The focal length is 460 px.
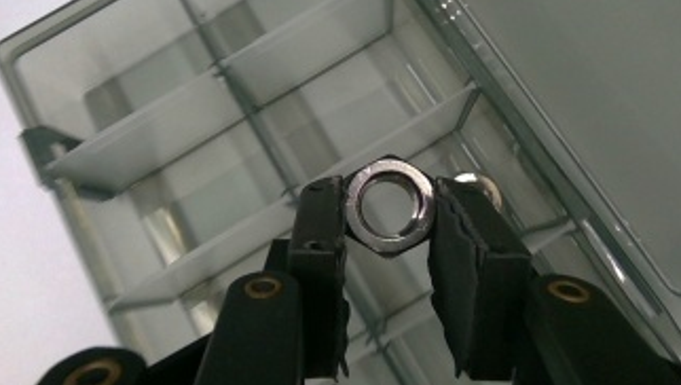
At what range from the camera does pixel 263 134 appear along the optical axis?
0.589 feet

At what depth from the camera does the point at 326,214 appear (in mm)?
87

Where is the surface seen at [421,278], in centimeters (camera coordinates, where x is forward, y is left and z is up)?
(16.6, -2.9, -3.1)

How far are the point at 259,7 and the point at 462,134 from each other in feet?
0.324

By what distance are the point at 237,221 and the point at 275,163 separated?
2.6 cm

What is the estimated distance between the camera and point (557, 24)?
17.2cm

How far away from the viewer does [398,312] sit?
165mm

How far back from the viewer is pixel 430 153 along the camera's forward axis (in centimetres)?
17.1

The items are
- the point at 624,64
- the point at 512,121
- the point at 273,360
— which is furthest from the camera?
the point at 624,64

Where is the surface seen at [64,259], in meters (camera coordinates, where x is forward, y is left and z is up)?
(0.183, 0.110, -0.026)

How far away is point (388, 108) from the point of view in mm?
176

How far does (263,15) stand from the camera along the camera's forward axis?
7.43 inches

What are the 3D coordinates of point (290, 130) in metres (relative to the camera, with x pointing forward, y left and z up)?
(0.179, 0.019, 0.024)

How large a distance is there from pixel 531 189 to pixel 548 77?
0.141 ft

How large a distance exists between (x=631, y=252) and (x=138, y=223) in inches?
7.12

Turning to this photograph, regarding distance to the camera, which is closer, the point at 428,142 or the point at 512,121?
the point at 512,121

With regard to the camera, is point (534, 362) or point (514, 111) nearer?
point (534, 362)

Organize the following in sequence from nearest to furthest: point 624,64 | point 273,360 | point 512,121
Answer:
point 273,360, point 512,121, point 624,64

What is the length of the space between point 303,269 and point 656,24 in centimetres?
17.2

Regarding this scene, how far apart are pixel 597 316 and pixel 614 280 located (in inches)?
4.44

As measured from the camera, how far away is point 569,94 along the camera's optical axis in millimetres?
168

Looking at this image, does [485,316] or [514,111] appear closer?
[485,316]

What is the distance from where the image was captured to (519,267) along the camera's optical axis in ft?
0.230
